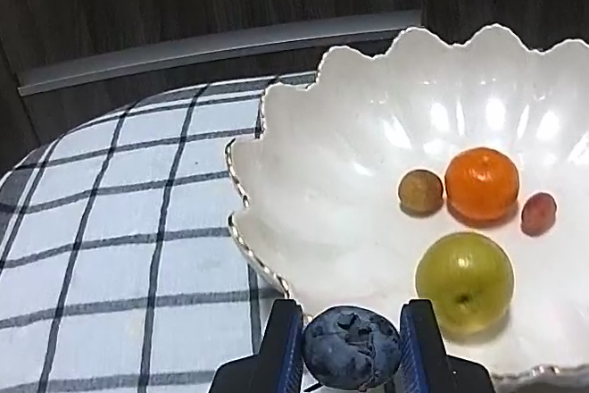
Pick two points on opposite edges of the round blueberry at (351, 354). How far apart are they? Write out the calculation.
Real size ≈ 1.8 cm
Edge pixels: (351, 306), (351, 389)
Size in pixels = 389 - 306 = 83 px
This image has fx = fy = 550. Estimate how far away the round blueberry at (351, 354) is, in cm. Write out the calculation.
Distance from the camera = focal length · real size / size in pixels = 550 · 1.8 / 83 = 11.9 cm
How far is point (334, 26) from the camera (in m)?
0.712
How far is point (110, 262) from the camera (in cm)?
32.1
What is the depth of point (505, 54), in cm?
38.5
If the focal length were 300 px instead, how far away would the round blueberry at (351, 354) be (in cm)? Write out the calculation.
Distance from the camera = focal length · real size / size in pixels = 300 · 1.8 / 83 = 6.5 cm
